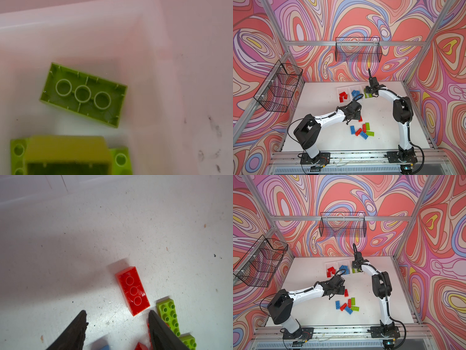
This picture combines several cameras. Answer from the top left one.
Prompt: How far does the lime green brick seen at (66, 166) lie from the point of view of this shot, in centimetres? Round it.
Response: About 8 cm

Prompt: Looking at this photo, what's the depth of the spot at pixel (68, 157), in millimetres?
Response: About 76 mm

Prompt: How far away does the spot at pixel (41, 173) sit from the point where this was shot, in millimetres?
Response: About 75 mm

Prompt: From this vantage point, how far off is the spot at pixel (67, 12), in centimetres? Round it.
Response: About 12 cm

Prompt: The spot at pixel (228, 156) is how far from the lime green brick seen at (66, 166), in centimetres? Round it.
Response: About 16 cm

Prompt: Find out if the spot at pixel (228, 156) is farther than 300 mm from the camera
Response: No

